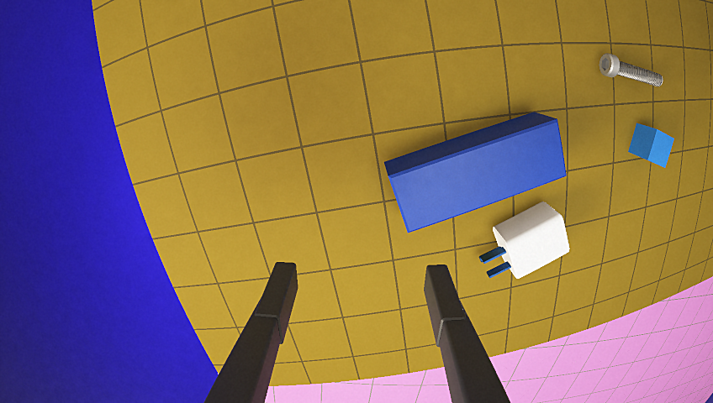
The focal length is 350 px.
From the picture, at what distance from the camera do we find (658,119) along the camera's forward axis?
0.196m

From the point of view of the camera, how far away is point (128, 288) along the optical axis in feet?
4.119

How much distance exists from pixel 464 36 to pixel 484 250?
0.141 metres

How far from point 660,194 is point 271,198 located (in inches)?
12.02

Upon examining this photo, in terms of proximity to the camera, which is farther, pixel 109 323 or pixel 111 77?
pixel 109 323

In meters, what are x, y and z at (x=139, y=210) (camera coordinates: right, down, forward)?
(-0.788, 0.032, 1.127)

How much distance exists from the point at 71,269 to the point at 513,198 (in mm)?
1764

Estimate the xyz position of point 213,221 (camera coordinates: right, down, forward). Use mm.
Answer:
(-96, 13, 225)

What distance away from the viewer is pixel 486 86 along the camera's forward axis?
0.636ft

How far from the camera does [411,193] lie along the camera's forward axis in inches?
7.27

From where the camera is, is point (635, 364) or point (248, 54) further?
point (635, 364)

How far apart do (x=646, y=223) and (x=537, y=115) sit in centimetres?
15.7

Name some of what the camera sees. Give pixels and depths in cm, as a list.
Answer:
- plug [528, 241]: 19.8 cm
- bolt [627, 70]: 17.4 cm
- block [476, 170]: 18.0 cm

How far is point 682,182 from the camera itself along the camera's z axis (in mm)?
214

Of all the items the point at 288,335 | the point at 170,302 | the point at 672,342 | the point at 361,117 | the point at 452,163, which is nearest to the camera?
the point at 452,163

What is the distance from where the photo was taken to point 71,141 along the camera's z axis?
3.372 feet

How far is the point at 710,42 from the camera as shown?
0.169m

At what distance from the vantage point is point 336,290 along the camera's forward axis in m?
0.244
